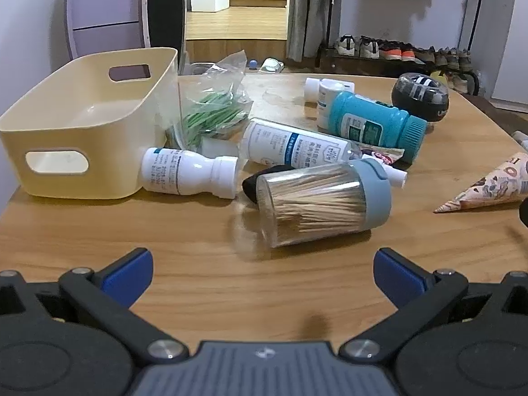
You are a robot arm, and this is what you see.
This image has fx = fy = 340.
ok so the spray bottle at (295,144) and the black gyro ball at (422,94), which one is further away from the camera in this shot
The farther one is the black gyro ball.
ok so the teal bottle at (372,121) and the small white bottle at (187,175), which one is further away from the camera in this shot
The farther one is the teal bottle.
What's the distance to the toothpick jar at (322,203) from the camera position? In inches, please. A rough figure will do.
Close to 8 inches.
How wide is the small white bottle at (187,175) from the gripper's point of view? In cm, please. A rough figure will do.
Just about 3 centimetres.
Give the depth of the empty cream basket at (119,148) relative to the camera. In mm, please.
Depth: 222 millimetres.
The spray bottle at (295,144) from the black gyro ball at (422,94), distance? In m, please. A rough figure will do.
About 0.19 metres apart.
